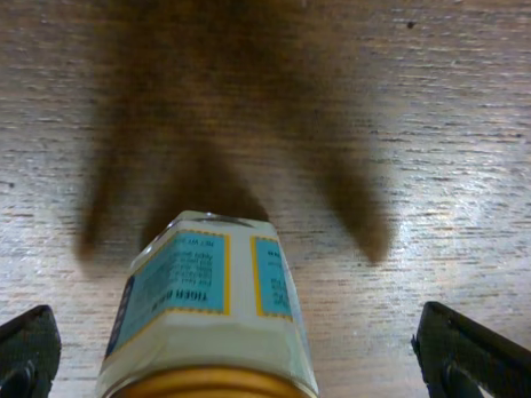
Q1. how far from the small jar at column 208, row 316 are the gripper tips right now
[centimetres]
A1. 3.4 centimetres.

